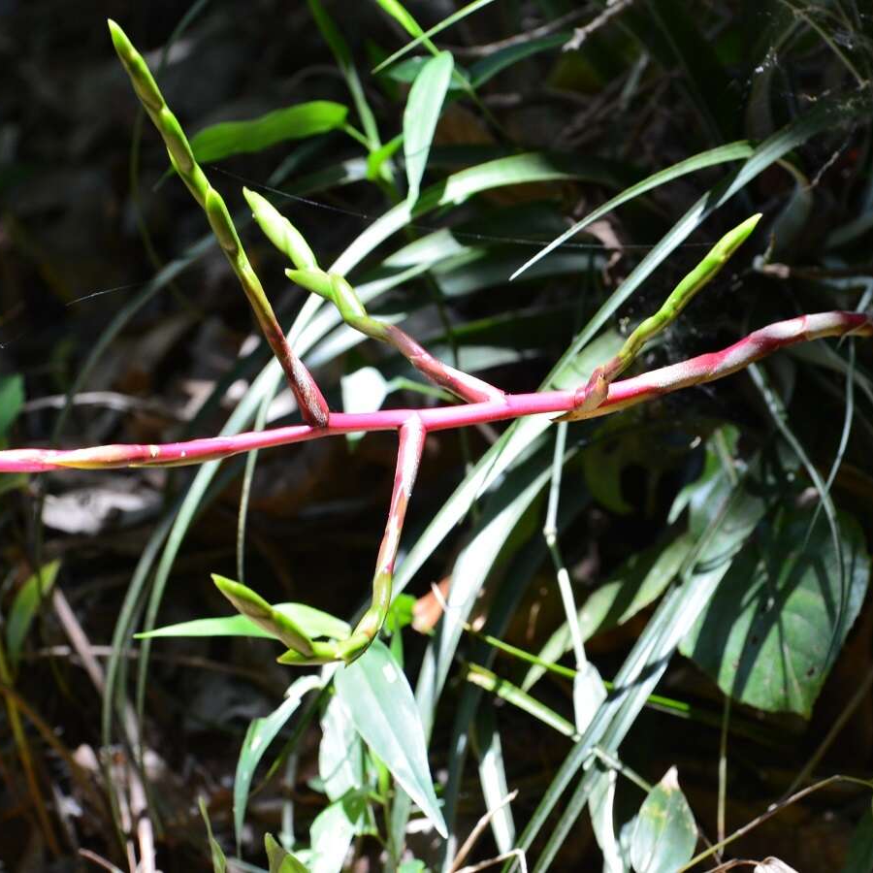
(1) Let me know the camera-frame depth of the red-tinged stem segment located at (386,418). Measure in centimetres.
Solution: Maybe 51.2 centimetres.
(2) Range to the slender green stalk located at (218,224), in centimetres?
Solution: It's 45.9 centimetres away.
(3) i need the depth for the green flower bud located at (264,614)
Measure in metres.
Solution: Somewhere near 0.423 metres.
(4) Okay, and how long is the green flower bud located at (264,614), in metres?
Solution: Best guess, 0.031 metres.
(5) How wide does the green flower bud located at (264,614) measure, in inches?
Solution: I'd say 0.2 inches.
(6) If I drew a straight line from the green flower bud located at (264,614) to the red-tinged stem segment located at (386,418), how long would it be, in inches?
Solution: Roughly 4.2 inches in a straight line.
